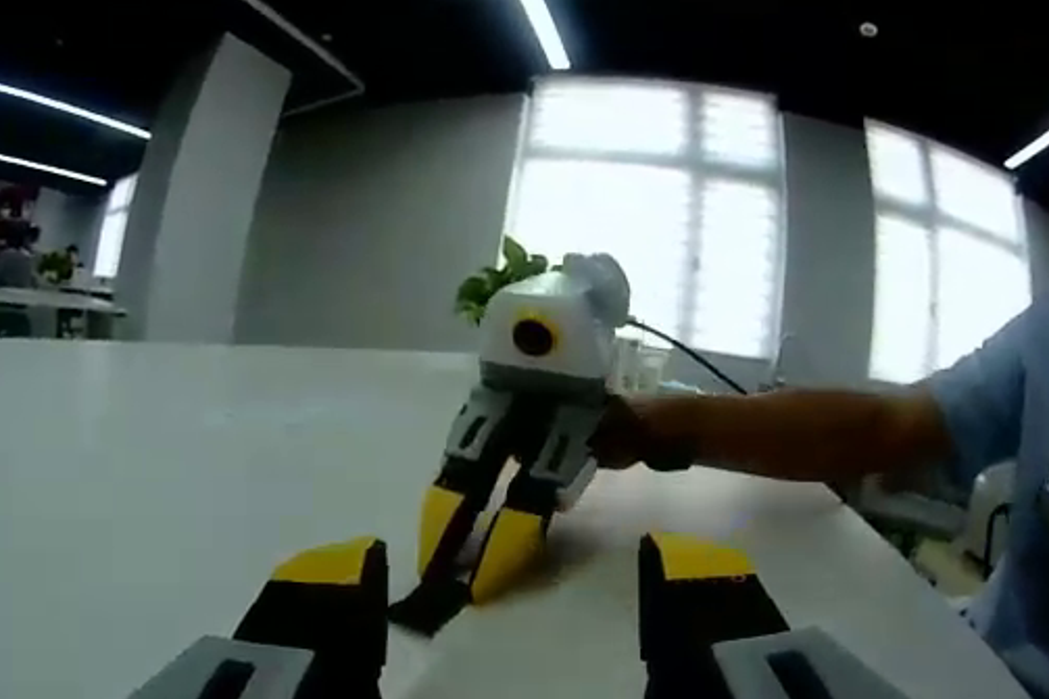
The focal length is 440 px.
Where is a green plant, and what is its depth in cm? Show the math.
Position in the image: (468, 303)
Opposite edges: (466, 316), (526, 253)
Apparent size = sqrt((526 - 466)^2 + (316 - 253)^2) = 87 px
Actual size: about 23.0 cm
Depth = focal length * actual size / apparent size = 440 * 23.0 / 87 = 116.3 cm
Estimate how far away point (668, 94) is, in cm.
226.6
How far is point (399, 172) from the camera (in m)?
2.905
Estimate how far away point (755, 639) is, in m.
0.052
